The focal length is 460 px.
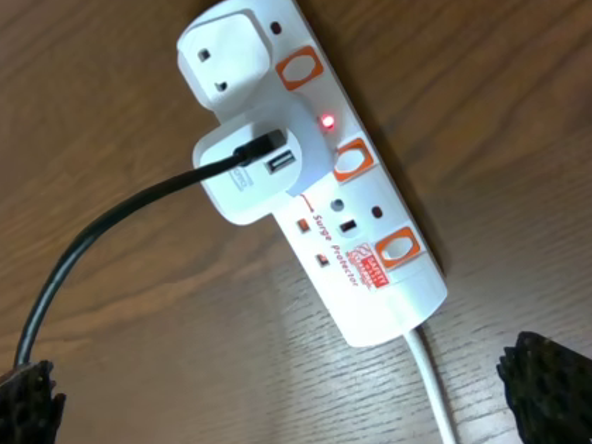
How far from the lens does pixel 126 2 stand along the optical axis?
26.7 centimetres

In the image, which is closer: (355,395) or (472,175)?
(472,175)

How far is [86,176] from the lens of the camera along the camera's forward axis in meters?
0.310

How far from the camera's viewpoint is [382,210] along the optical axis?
248 mm

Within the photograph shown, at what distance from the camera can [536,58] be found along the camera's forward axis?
0.763 feet

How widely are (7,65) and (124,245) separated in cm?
14.7

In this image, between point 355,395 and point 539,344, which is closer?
point 539,344

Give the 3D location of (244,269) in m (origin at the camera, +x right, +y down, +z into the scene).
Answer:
(-0.035, 0.032, 0.303)

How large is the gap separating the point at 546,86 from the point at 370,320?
0.151 metres

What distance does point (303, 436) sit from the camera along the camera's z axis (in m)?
0.334

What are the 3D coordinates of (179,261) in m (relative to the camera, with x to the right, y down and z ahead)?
(-0.081, 0.027, 0.313)

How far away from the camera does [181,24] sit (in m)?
0.265

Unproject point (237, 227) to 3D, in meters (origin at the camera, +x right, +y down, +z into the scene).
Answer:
(-0.038, 0.004, 0.295)

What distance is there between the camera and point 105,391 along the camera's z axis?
14.43 inches

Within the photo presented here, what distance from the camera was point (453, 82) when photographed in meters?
0.244

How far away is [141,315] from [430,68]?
0.255 m

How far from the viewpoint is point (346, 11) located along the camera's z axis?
244 mm

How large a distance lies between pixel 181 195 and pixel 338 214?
11.0cm

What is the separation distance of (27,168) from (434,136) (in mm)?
279

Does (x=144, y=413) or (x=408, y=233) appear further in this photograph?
(x=144, y=413)

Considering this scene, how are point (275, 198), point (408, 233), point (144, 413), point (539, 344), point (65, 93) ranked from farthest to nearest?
point (144, 413) > point (65, 93) > point (408, 233) > point (275, 198) > point (539, 344)

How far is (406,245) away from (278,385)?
146 millimetres

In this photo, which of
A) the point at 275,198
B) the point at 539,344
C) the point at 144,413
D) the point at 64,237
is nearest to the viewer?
the point at 539,344
